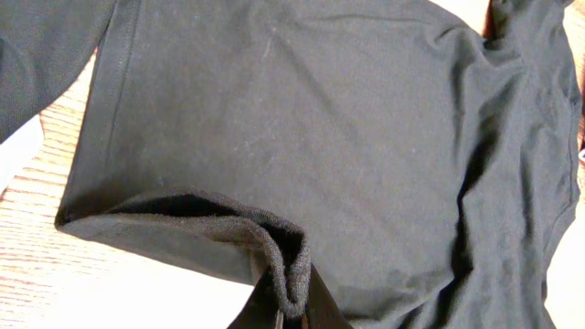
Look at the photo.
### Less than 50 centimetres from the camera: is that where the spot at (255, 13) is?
yes

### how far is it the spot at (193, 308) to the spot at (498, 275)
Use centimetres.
37.2 centimetres

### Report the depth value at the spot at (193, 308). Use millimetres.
234 millimetres

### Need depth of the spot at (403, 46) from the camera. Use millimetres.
310 millimetres

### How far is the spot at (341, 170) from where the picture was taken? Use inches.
11.2 inches

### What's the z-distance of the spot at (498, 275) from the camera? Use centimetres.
37.6 centimetres

